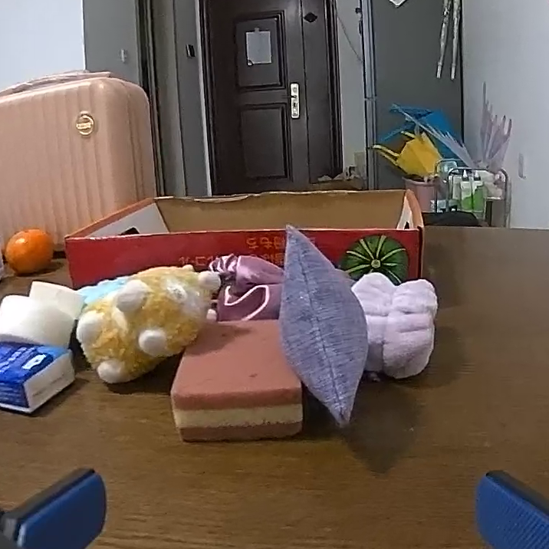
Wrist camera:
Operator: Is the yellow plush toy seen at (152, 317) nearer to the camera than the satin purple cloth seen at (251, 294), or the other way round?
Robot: The yellow plush toy is nearer.
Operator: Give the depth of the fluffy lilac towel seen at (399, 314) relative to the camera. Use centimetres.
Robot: Close to 35.8 centimetres.
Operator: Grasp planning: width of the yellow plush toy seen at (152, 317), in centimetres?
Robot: Somewhere near 5.2 centimetres.
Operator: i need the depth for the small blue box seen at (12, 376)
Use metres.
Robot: The camera is 0.339 metres from the small blue box seen at (12, 376).
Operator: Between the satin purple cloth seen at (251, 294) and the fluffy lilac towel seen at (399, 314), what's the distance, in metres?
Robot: Just about 0.107 metres.
